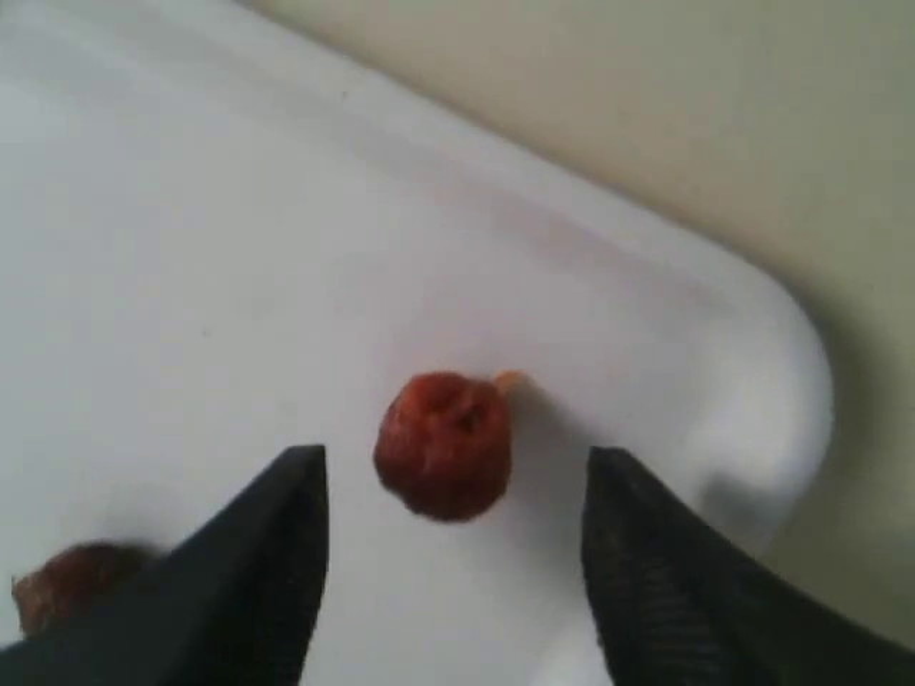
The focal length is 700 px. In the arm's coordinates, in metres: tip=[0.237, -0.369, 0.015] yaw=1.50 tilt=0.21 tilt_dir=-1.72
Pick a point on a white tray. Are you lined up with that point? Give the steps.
White tray: pixel (252, 236)
Where the gripper would land: (469, 481)
Gap right in the image ~ -0.049 m
Gap up in the image ~ 0.037 m
Image right, in the arm's axes = (cos(yaw), sin(yaw)) = (cos(1.50), sin(1.50)) = (0.071, 0.997)
Image up, in the arm's axes = (-sin(yaw), cos(yaw)) = (-0.997, 0.071)
Move = gap right * image right + gap up * image up = -0.049 * (0.071, 0.997) + 0.037 * (-0.997, 0.071) = (-0.040, -0.046) m
New position = tip + move = (0.237, -0.369) + (-0.040, -0.046) = (0.197, -0.415) m
Distance to move = sqrt((-0.040)**2 + (-0.046)**2) = 0.061 m
Lined up (within 0.02 m)? 0.061 >= 0.02, so no
